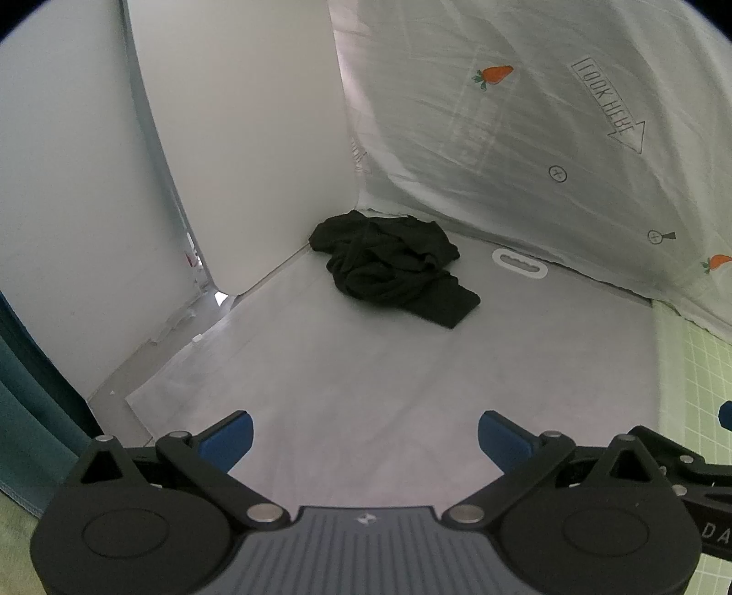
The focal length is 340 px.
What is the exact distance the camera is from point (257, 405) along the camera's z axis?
315 mm

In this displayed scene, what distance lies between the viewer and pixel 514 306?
36.9cm

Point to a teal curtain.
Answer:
[28, 403]

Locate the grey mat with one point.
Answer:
(366, 366)

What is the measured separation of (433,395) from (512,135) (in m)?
0.282

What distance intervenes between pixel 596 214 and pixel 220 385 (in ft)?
1.469

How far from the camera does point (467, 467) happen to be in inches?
10.31

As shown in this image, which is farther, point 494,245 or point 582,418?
point 494,245

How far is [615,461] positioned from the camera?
0.069 metres

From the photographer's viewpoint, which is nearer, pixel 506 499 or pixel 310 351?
pixel 506 499

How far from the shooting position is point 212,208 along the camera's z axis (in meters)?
0.331

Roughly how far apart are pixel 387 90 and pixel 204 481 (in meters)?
0.407

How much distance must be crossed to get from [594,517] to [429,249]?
353 mm

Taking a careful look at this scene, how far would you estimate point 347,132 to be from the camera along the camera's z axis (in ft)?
1.342

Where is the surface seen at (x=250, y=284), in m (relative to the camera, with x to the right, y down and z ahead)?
(-0.158, -0.047, 0.428)

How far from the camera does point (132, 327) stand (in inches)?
13.92

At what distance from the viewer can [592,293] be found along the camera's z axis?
36.2cm

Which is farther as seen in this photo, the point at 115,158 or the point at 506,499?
the point at 115,158

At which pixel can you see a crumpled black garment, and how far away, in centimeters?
(394, 266), 37.3 centimeters

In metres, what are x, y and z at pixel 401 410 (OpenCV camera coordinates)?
(0.026, 0.081, 0.306)
